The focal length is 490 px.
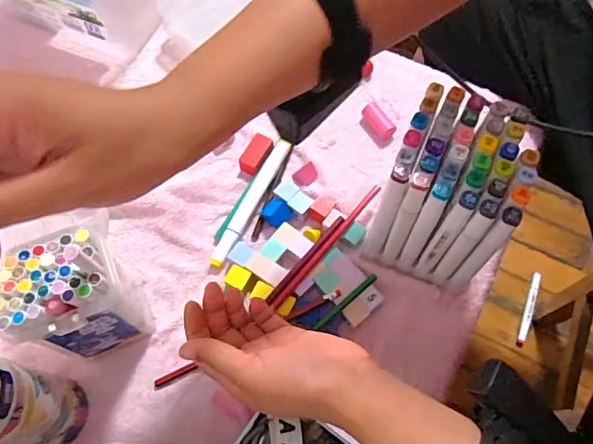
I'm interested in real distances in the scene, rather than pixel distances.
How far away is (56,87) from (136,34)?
0.436 metres

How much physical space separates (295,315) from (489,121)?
0.229 m

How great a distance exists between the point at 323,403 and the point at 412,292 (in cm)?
19.3

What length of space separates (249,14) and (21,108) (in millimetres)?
130

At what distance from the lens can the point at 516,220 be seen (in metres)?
0.347

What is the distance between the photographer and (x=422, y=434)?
297 millimetres

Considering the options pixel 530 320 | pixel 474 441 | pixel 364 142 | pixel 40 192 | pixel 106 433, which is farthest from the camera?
pixel 530 320

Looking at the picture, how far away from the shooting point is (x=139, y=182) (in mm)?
235

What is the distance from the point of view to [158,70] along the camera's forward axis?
597 millimetres

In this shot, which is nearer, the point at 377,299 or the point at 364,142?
the point at 377,299

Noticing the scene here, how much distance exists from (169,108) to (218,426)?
29.1cm

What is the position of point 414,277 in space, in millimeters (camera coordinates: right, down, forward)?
(115, 56, 473)

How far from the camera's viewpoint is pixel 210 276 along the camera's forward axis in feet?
1.599

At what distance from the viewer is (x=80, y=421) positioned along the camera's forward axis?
1.398ft

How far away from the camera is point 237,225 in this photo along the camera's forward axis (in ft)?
1.629

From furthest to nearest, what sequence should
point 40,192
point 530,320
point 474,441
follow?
1. point 530,320
2. point 474,441
3. point 40,192

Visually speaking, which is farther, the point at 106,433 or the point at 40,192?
the point at 106,433

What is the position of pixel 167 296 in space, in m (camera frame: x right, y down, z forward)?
(-0.125, 0.074, 0.478)

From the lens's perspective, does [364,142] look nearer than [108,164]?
No

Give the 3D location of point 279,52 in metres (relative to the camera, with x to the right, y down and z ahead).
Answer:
(-0.008, -0.088, 0.262)

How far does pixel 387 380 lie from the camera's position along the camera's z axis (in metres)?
0.322

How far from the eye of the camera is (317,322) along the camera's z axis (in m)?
0.445

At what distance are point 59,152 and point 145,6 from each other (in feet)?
1.618
